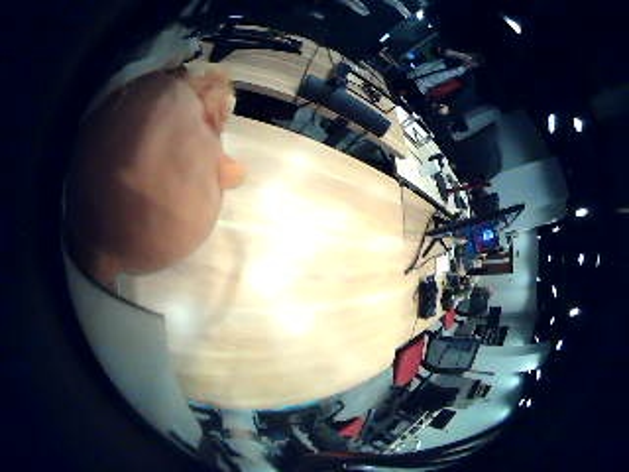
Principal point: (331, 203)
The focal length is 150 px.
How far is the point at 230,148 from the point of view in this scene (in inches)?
10.79

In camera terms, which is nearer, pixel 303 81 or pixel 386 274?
pixel 303 81

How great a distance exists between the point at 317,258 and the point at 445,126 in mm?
2340

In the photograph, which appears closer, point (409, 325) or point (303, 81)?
point (303, 81)

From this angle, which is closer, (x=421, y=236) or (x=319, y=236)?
(x=319, y=236)

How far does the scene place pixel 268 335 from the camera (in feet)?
0.773

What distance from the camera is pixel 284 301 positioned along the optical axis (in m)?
0.271

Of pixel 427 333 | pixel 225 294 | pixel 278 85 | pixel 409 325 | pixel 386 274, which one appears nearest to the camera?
pixel 225 294

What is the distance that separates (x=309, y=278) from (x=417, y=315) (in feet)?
2.095

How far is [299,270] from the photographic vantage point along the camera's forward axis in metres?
0.303

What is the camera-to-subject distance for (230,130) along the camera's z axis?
0.912ft

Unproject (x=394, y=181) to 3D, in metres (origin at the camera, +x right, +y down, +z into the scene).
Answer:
(0.267, -0.134, 0.549)

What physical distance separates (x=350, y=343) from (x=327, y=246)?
283 mm

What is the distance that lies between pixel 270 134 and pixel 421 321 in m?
1.014

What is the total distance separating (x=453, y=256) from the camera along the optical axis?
0.869 metres

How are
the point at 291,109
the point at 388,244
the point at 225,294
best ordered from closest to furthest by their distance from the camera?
the point at 225,294, the point at 388,244, the point at 291,109

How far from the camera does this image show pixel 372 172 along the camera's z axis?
48.9 centimetres

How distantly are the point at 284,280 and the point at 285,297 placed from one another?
0.038 metres

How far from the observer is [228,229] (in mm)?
249

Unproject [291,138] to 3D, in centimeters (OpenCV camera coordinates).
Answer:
(-9.4, -20.3, 35.7)

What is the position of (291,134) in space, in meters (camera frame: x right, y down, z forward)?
(-0.095, -0.217, 0.358)

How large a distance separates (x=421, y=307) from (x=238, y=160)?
896 millimetres

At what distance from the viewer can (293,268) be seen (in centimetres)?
29.7
